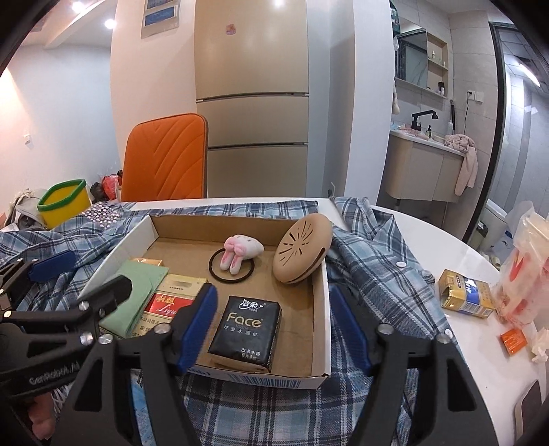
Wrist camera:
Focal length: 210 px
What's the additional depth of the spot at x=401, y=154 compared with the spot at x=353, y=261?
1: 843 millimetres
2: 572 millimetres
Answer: 1
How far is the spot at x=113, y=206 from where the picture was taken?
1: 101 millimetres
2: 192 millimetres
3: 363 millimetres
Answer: 3
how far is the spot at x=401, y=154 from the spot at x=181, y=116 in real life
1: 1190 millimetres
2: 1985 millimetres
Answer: 1
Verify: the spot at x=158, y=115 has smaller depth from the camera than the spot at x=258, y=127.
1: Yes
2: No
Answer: 2
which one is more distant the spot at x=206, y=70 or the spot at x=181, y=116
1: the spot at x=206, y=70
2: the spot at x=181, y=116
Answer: 1
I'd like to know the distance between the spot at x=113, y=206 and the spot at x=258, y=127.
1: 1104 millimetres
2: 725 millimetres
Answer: 2
